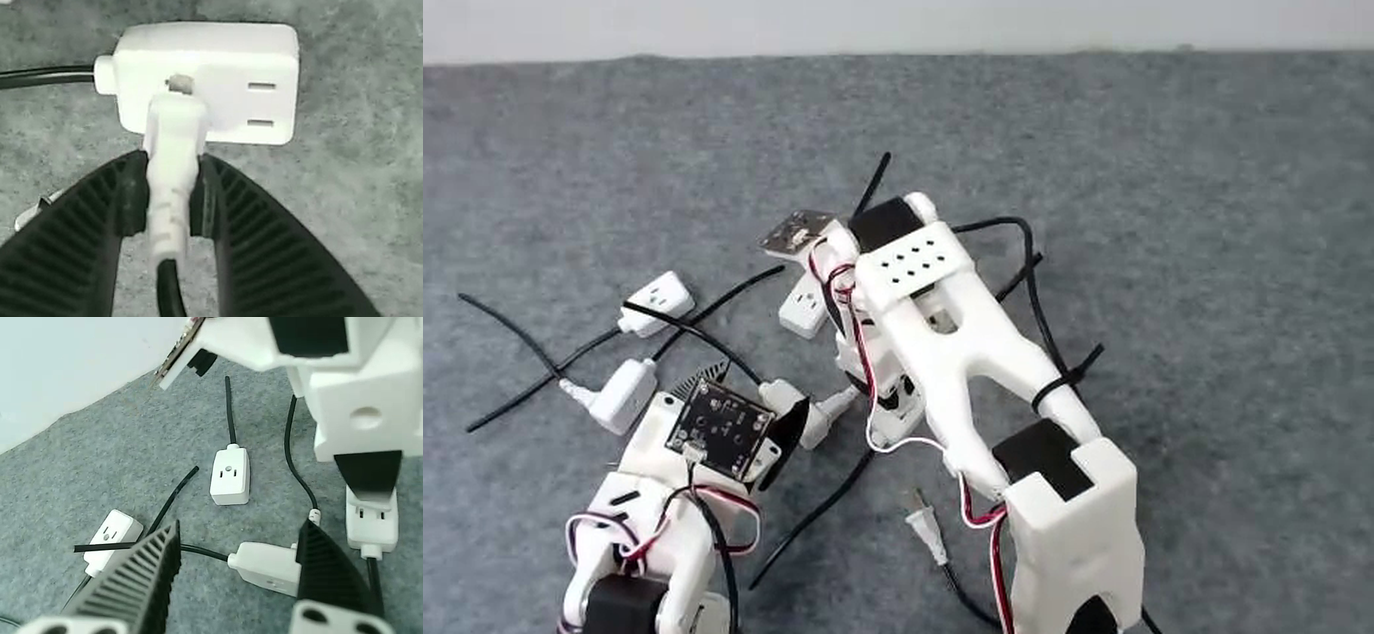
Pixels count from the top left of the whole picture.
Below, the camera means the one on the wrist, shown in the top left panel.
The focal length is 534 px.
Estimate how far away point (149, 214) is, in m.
0.118
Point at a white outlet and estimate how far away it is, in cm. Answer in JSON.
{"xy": [225, 78], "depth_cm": 13.9}
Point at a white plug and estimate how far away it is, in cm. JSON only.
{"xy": [173, 143], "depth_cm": 12.8}
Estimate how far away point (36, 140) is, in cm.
18.0
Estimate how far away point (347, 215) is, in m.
0.187
